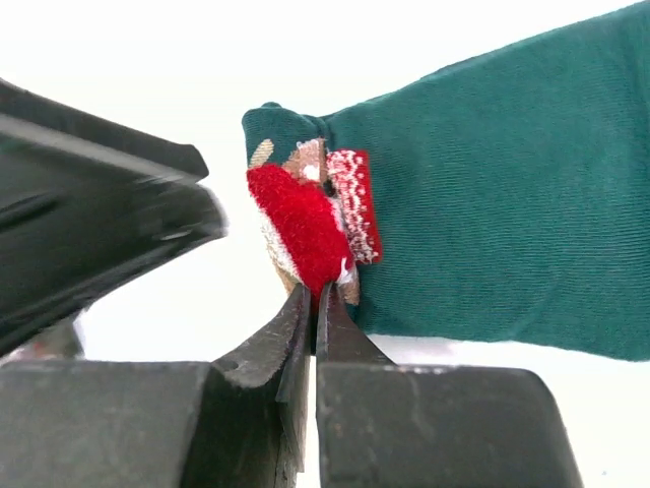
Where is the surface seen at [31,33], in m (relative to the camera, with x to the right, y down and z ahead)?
(-0.267, -0.185, 0.351)

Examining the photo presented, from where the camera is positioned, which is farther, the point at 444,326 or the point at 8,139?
the point at 444,326

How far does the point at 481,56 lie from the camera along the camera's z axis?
4.63 inches

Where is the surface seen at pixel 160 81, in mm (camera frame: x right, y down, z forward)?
(-100, -93, 230)

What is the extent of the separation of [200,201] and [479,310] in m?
0.083

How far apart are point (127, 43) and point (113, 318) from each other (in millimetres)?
188

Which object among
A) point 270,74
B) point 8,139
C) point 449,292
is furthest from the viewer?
point 270,74

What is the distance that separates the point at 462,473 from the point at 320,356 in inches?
2.16

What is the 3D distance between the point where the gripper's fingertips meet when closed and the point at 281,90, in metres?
0.088

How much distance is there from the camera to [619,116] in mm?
96

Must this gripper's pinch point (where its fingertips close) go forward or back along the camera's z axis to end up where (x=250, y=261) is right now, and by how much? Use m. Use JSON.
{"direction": "forward", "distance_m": 0.042}

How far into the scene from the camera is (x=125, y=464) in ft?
0.095

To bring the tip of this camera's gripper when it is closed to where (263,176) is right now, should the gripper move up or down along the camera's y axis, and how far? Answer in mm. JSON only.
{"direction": "up", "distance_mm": 39}

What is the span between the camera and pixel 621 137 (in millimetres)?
97

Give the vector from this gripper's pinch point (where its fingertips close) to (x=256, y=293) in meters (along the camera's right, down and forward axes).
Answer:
(-0.031, 0.006, 0.041)

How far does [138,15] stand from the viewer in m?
0.240

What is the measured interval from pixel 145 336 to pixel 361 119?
20.8 cm

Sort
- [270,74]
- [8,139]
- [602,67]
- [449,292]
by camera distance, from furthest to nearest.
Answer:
[270,74]
[449,292]
[602,67]
[8,139]

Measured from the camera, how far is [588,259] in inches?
3.95

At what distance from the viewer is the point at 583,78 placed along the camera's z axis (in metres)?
0.100

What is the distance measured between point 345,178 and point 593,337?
0.278 ft

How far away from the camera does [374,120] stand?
136 millimetres

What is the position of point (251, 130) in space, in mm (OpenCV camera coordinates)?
(-28, -37, 134)

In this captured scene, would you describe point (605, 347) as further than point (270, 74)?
No

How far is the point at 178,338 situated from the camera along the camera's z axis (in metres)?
0.236

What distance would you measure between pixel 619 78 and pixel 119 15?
0.925 feet
